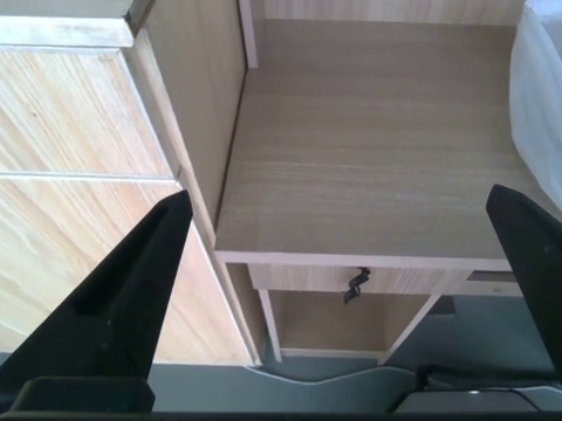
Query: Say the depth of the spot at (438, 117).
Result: 0.555 meters
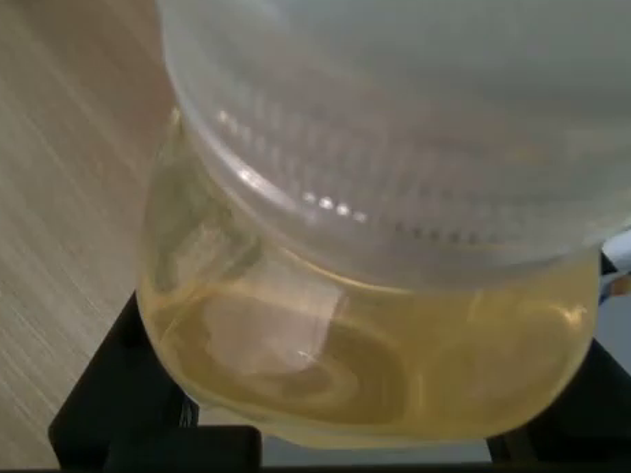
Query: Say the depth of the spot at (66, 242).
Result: 0.370 meters
